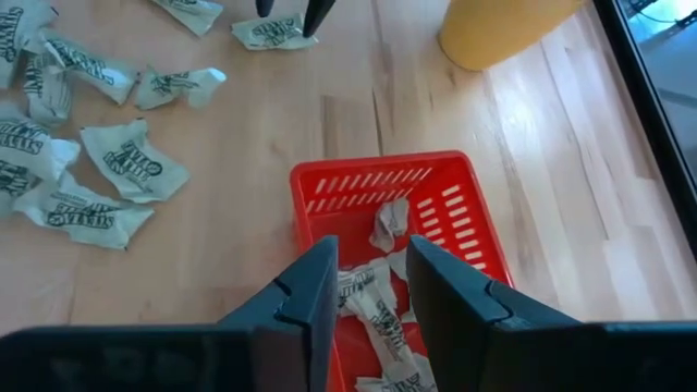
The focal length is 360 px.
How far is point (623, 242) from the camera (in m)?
0.333
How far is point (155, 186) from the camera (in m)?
0.193
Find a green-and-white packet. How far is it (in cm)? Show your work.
Location: (197, 83)
Endpoints: (137, 89), (216, 88)
Apparent size = √((216 - 137)² + (89 - 88)²) = 79 px
Real size ≈ 4.8 cm
Depth = focal length · real size / apparent size = 360 · 4.8 / 79 = 21.9 cm
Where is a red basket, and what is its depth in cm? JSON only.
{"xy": [342, 188], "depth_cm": 20.1}
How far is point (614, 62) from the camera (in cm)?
44.5
